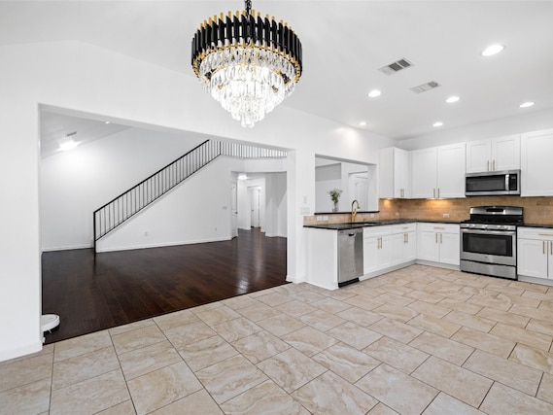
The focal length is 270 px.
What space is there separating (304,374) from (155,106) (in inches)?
121

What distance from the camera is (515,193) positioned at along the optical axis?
462 centimetres

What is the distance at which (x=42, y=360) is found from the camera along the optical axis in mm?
2305

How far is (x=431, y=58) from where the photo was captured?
2886mm

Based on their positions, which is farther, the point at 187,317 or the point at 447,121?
the point at 447,121

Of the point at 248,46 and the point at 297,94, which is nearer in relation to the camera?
the point at 248,46

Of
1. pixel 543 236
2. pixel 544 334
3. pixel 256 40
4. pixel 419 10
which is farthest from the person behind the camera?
pixel 543 236

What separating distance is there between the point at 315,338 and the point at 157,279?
10.5 feet

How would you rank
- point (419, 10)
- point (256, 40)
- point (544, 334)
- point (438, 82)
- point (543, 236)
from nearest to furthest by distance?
point (256, 40) < point (419, 10) < point (544, 334) < point (438, 82) < point (543, 236)

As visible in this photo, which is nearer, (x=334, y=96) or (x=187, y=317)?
(x=187, y=317)

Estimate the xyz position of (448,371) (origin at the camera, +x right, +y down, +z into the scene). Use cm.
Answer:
(135, 129, 209)

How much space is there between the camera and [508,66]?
120 inches

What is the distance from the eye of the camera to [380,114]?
4.65 metres

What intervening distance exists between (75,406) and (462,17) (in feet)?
13.5

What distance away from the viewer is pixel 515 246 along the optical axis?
4.43 metres

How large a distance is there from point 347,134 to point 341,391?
14.8 ft

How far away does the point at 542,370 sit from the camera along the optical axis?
6.87ft

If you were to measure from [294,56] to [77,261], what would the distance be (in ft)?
21.5

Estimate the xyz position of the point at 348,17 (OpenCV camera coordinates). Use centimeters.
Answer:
(60, -158, 223)

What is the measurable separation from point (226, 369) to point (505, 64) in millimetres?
4258

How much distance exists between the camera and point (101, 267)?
18.0 ft

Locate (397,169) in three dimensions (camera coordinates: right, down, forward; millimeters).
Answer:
(2648, -831, 5861)

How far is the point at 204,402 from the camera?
5.88ft
